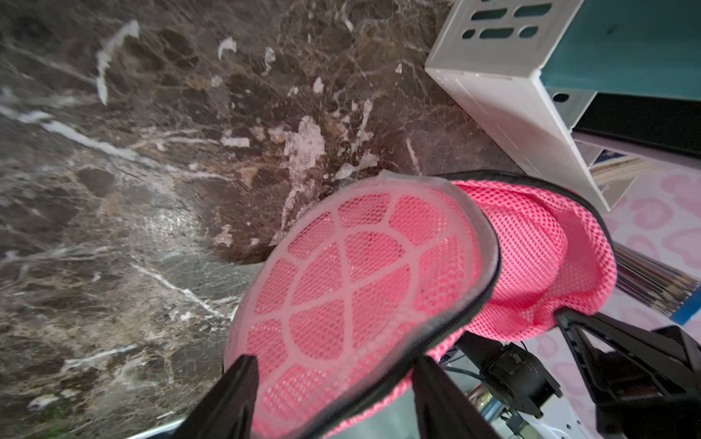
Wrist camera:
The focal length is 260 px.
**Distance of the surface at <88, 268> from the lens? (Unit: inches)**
The depth is 6.2 in.

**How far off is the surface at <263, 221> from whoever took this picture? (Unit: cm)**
The depth is 20.9 cm.

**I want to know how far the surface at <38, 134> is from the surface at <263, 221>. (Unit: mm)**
They're about 129 mm apart.

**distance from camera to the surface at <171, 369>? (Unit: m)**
Somewhere near 0.226 m.

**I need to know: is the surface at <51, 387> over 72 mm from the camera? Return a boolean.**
true

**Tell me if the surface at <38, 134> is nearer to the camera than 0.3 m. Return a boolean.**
true

